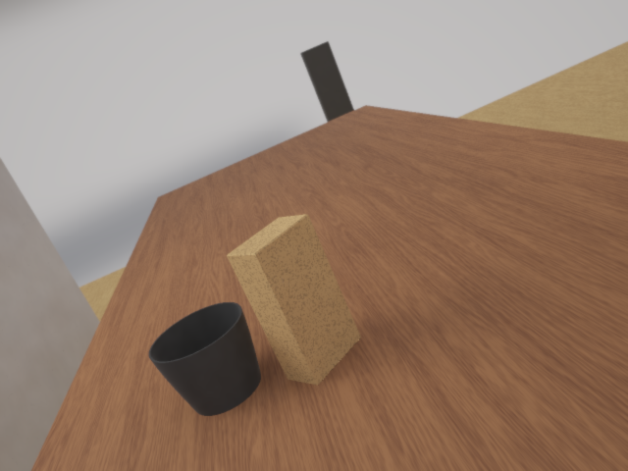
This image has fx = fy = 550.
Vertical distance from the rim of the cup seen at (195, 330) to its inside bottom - 4.5 cm
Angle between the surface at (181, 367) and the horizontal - 84 deg
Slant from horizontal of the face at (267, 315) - 90 deg
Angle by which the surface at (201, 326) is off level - 82 deg
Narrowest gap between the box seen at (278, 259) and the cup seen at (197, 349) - 1.5 cm
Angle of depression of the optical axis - 18 deg
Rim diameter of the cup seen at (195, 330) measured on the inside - 6.7 cm
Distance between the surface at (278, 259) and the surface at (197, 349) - 12.2 cm
